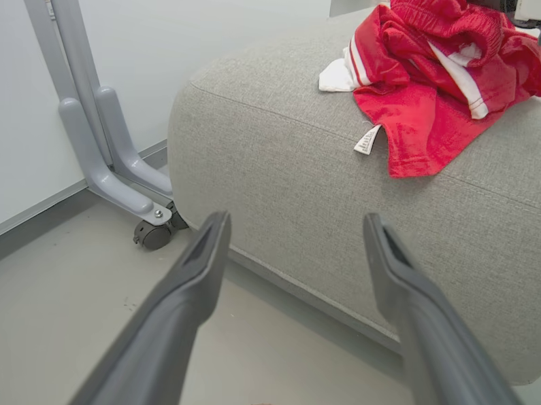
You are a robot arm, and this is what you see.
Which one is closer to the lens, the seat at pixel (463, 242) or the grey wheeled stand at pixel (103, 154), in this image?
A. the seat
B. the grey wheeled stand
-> A
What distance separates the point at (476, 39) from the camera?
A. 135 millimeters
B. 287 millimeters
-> B
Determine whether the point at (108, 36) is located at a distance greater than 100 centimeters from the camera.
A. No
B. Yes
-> A
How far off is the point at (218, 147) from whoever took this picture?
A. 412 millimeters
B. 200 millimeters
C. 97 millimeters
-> A
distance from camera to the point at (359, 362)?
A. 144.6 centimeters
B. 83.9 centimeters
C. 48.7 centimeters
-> C
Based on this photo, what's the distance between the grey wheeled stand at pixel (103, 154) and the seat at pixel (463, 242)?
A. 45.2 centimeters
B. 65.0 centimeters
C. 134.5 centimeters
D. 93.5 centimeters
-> B
